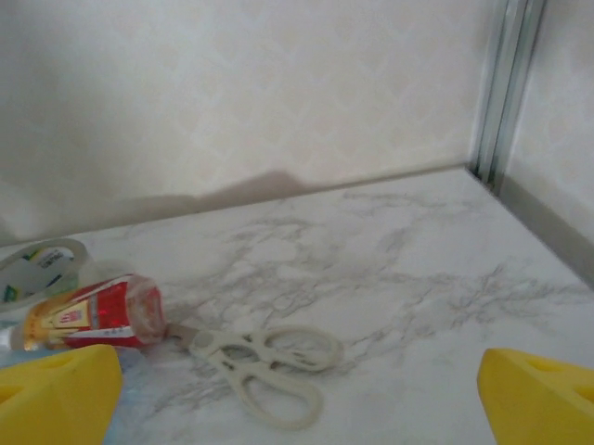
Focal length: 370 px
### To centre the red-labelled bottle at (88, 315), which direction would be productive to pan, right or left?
left

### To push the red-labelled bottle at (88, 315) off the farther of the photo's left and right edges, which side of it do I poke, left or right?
left

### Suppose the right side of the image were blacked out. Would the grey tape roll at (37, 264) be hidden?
no

